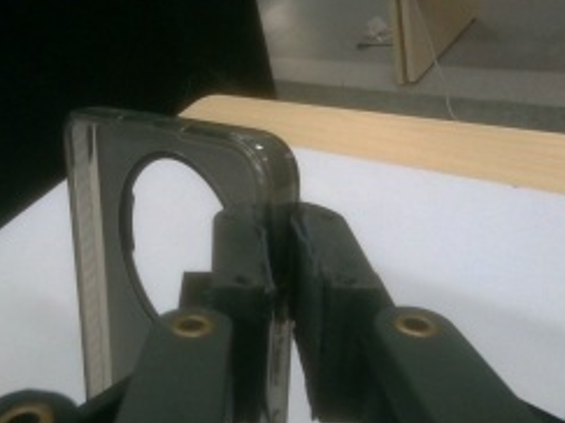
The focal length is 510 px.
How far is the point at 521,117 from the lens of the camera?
158.1cm

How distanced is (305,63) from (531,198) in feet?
6.468

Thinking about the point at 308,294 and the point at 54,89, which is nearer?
the point at 308,294

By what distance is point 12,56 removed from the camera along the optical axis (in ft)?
3.145

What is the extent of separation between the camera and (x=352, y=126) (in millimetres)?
498

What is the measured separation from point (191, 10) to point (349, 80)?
78.8 cm

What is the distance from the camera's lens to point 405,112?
1734 millimetres

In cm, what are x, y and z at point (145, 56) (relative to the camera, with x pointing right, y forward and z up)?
(-37.1, 132.9, 41.8)

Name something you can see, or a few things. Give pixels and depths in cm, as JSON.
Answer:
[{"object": "phone case", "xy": [108, 245], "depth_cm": 16.1}]

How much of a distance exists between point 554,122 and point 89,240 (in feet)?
5.325

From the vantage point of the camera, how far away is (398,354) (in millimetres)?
66

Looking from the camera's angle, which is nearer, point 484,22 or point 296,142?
point 296,142

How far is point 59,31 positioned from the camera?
3.504ft

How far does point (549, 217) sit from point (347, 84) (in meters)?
1.719

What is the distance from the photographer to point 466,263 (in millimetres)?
313

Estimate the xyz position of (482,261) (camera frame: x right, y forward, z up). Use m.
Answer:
(0.117, 0.312, -0.030)

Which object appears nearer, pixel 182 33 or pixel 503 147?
pixel 503 147

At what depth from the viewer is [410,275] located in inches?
12.45
